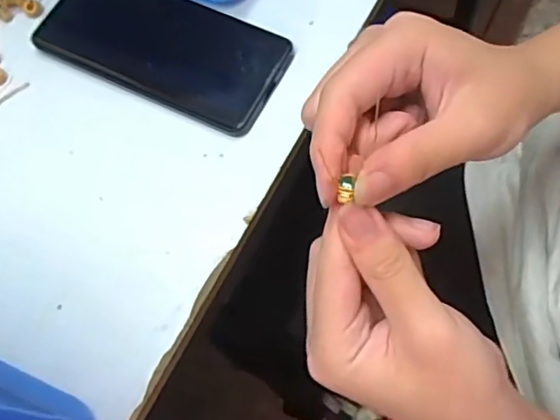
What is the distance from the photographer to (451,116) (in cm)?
24.0

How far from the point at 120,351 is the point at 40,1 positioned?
9.95 inches

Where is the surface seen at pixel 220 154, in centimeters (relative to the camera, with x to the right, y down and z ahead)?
(-3.6, -3.5, 36.8)

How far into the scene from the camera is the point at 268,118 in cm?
36.9

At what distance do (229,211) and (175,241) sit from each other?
0.035 metres

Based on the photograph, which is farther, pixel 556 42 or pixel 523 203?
pixel 523 203

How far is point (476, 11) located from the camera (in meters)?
1.320

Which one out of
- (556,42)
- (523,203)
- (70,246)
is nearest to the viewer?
(556,42)

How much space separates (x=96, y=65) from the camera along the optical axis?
0.393 m

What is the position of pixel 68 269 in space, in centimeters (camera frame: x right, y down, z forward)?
(-11.9, 3.3, 35.4)

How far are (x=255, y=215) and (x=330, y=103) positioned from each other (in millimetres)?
131

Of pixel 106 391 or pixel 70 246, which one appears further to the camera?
pixel 70 246

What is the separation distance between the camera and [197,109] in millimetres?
377

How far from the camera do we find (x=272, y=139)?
36.6cm

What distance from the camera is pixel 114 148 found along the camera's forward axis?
377 millimetres

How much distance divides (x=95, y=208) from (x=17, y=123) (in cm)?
8.3

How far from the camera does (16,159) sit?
0.384m

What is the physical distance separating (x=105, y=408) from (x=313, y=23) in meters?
0.264

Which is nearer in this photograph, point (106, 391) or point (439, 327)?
point (439, 327)

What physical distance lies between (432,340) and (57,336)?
0.688ft

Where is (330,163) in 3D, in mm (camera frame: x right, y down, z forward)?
(20, -18, 229)

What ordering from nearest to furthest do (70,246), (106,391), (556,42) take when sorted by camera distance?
1. (556,42)
2. (106,391)
3. (70,246)

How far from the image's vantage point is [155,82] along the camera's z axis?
0.386 meters
